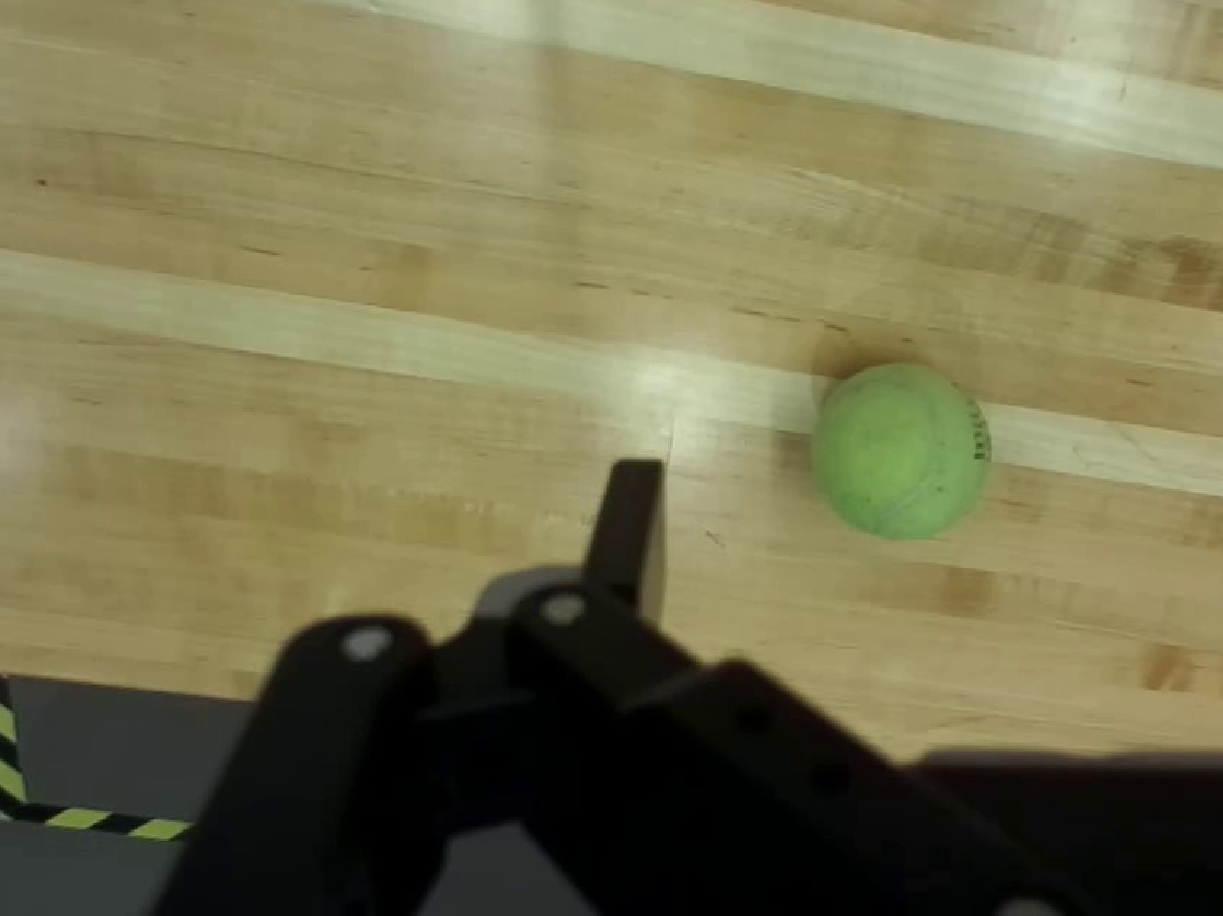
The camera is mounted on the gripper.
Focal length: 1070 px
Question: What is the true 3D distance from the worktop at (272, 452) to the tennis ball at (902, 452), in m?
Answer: 0.245 meters

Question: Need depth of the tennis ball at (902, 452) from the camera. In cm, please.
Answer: 36.4 centimeters

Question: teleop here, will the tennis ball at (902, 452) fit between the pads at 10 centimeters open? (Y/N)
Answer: Y

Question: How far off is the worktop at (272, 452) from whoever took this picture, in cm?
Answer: 41.6 centimeters

